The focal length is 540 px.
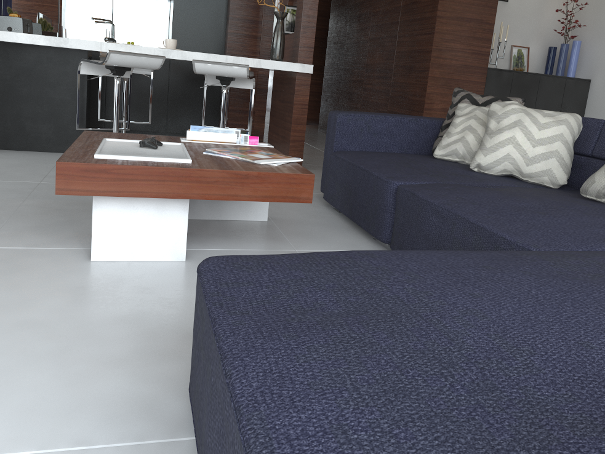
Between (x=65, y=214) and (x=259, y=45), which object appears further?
(x=259, y=45)

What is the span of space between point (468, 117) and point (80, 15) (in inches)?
166

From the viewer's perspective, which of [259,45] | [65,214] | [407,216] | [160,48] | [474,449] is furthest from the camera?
[259,45]

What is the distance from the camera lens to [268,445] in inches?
21.4

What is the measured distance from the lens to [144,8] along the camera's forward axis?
5339 mm

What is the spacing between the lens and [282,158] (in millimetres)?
2003

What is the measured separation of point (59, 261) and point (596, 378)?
1.57 m

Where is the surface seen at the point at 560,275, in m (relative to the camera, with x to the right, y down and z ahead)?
(0.50, 0.09, 1.06)

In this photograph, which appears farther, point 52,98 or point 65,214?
point 52,98

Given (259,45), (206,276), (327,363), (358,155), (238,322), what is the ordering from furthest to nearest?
(259,45) > (358,155) > (206,276) > (238,322) > (327,363)

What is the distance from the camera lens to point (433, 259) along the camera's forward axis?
1.12 m

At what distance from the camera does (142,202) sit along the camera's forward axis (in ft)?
5.82

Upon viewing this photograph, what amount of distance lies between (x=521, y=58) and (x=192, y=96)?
3.17 m

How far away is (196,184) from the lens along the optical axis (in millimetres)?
1711

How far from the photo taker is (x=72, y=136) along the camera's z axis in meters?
3.65

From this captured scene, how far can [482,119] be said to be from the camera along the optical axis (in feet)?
8.69

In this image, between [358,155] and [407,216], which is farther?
[358,155]

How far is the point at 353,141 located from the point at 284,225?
2.44 feet

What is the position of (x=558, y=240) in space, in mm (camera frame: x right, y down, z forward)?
(674, 34, 1443)

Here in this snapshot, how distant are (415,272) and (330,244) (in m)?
1.22

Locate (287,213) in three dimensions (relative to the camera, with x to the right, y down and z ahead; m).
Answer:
(-0.07, -0.07, 2.67)

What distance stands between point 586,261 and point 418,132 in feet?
6.31

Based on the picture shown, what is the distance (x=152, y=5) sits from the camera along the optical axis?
5351mm
